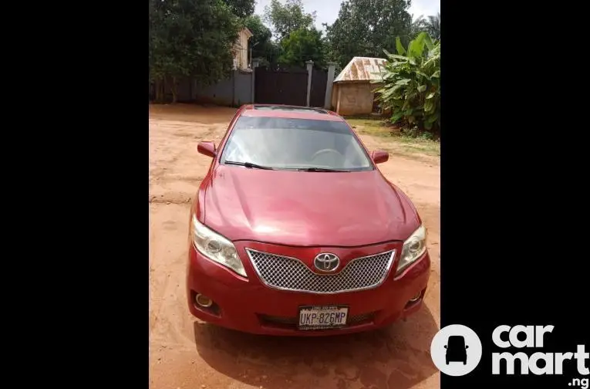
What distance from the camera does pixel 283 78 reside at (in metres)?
18.7

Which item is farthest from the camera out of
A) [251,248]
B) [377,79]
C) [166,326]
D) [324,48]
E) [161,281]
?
[324,48]

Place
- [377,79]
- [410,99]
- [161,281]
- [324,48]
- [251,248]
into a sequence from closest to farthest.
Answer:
[251,248] < [161,281] < [410,99] < [377,79] < [324,48]

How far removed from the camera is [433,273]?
11.7ft

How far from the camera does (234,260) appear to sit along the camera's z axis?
2156mm

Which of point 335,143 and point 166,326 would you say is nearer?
point 166,326

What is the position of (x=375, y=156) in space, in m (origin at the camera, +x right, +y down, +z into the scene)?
(0.79, -0.37, 3.69)

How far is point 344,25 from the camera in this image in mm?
32281

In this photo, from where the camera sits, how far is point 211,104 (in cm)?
1853

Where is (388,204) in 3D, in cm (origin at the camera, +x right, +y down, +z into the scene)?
(66, 7, 269)

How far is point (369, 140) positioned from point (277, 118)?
8292 millimetres

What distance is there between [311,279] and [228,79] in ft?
57.6

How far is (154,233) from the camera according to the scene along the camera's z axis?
396cm

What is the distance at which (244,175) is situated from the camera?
2910 millimetres

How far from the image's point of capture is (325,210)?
2482 millimetres

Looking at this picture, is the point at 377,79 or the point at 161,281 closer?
the point at 161,281

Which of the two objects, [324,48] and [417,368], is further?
[324,48]

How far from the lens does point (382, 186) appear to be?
118 inches

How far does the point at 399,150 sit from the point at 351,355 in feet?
27.8

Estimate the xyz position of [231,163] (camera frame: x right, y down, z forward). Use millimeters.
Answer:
(-521, -257, 3127)

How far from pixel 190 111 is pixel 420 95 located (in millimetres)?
9185

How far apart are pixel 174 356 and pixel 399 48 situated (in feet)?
43.7

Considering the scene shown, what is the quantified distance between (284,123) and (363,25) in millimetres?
32173
